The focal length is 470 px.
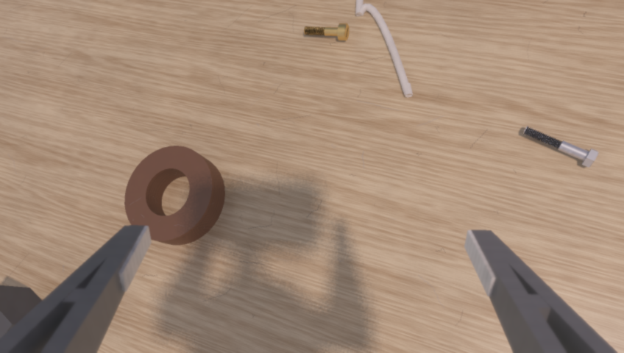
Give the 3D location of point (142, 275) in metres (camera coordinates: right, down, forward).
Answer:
(-0.114, 0.066, 0.317)

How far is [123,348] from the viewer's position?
306 mm

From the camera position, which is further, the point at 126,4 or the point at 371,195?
the point at 126,4

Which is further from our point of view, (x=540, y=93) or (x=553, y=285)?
(x=540, y=93)

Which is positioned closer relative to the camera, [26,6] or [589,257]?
[589,257]

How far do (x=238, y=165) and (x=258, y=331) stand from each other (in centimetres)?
10.8

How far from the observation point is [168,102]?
0.352m

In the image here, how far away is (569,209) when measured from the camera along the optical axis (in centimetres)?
25.9

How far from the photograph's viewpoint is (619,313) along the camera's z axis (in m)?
0.239

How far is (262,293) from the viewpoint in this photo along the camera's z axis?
29.2 cm

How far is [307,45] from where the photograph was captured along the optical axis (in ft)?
1.096

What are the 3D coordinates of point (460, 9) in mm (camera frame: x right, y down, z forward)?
(97, -109, 311)

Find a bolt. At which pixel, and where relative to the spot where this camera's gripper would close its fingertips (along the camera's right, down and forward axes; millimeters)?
(330, 31), offset (13, -111, 229)

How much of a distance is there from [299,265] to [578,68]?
0.203 m

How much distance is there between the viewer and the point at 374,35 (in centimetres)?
32.2

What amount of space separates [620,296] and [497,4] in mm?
187

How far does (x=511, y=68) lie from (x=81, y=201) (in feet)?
1.014

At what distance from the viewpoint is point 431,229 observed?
10.86 inches
